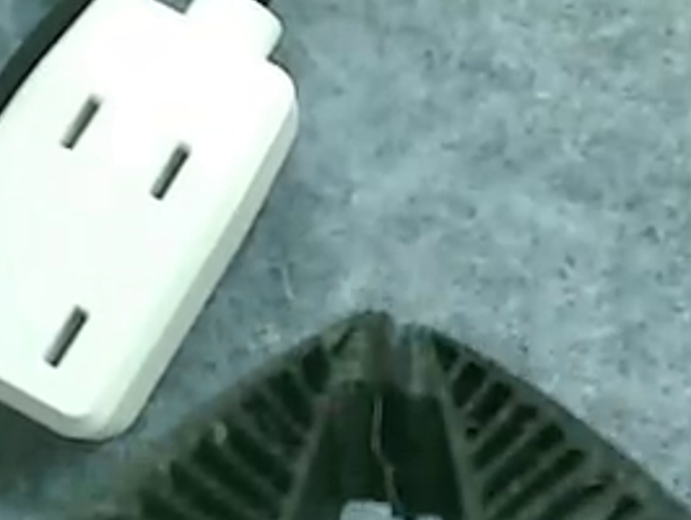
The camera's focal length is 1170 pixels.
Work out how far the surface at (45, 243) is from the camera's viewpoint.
I'd estimate 14 centimeters.
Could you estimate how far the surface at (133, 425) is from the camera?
About 15 centimeters.
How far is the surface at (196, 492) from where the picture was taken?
Around 10 centimeters.
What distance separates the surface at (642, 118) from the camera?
About 16 centimeters from the camera.
